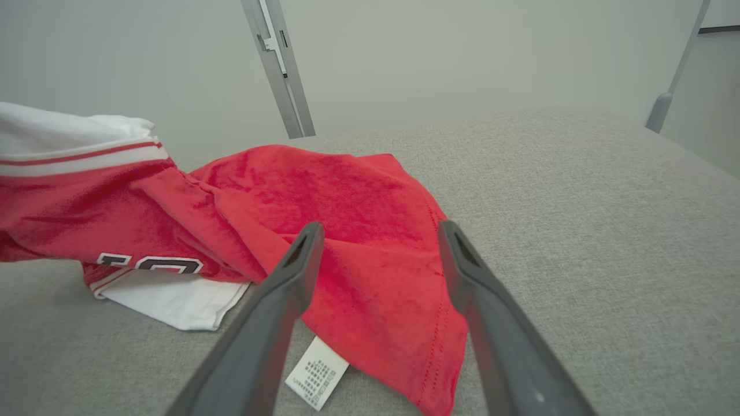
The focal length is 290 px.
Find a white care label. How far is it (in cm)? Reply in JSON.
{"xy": [315, 372], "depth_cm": 16.8}
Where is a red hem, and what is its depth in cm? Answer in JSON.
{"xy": [448, 346], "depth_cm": 15.3}
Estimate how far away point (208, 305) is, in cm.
20.9
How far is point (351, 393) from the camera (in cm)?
15.9
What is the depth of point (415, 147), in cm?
36.2
